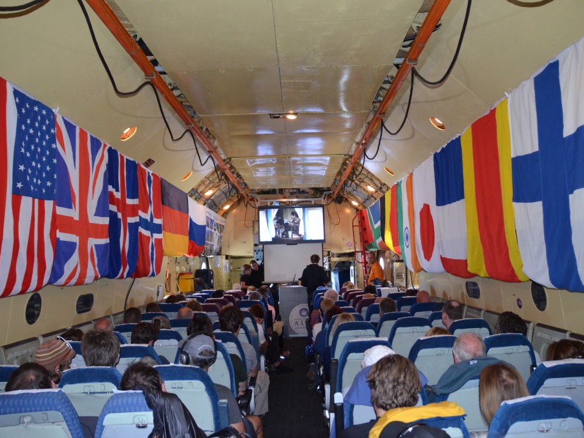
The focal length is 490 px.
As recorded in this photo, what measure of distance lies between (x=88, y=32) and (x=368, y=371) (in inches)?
184

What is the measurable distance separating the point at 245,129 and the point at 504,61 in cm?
626

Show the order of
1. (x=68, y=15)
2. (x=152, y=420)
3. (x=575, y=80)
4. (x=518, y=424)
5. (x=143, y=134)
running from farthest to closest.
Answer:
(x=143, y=134), (x=68, y=15), (x=575, y=80), (x=152, y=420), (x=518, y=424)

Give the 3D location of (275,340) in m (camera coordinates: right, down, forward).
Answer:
(-0.32, 2.34, 9.47)

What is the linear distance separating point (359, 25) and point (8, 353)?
5.66 metres

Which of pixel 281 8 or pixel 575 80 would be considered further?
pixel 281 8

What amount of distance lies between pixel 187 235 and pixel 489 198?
8.31m

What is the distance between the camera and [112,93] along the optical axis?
685 centimetres

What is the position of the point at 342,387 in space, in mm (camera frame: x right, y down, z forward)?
(467, 1573, 4563)

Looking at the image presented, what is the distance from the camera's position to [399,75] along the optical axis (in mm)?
7228

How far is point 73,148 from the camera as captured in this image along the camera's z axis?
646 cm

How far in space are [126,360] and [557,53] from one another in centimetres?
513

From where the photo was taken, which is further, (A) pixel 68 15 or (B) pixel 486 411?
(A) pixel 68 15

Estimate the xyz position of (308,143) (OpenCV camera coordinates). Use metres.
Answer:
(0.42, -1.91, 12.46)

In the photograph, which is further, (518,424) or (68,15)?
(68,15)

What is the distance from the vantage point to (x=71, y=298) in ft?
24.4

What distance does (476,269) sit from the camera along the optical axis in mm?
6986

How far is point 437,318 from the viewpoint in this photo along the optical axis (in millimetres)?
6908

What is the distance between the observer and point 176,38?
619 centimetres

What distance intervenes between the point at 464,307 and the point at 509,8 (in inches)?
231

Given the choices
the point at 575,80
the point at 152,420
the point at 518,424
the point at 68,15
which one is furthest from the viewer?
the point at 68,15

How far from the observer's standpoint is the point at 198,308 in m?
8.54

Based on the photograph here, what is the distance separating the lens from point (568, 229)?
4518mm
